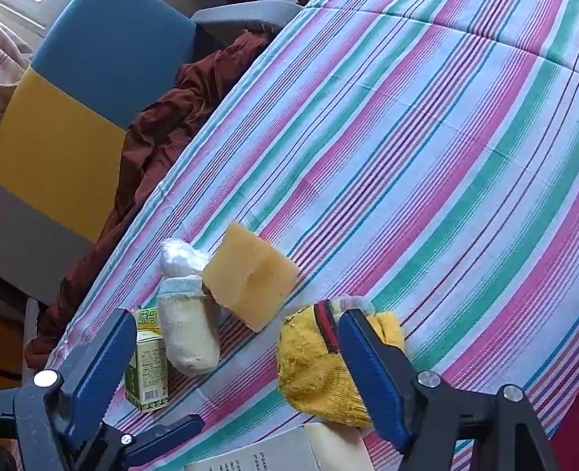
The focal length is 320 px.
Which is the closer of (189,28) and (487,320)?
(487,320)

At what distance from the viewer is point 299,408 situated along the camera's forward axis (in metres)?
0.143

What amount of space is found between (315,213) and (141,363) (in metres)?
0.191

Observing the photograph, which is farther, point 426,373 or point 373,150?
point 373,150

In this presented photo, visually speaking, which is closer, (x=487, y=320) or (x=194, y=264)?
(x=487, y=320)

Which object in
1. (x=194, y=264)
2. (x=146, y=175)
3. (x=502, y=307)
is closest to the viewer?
(x=502, y=307)

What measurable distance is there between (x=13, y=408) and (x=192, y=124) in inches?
22.84

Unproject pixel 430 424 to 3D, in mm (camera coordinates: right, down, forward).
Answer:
(34, 43, 61)

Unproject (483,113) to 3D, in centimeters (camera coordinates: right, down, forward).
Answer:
(13.9, -8.1, 18.4)

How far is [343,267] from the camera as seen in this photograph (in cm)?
21.7

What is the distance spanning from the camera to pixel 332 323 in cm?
15.3

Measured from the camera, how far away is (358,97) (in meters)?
0.263

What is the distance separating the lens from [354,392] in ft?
0.440

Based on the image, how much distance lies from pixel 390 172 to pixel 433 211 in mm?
46

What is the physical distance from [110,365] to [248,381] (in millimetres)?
159

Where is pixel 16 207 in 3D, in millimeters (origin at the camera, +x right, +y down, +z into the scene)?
(-881, -86, 777)

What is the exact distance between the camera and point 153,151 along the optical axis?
1.812 feet

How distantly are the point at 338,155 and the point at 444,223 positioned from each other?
10.8 centimetres

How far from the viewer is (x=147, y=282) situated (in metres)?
0.363

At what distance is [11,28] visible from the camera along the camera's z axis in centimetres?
63.2

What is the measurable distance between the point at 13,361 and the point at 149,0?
63.45 inches

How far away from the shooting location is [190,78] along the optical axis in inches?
22.63

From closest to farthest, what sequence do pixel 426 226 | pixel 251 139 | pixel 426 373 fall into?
pixel 426 373 < pixel 426 226 < pixel 251 139
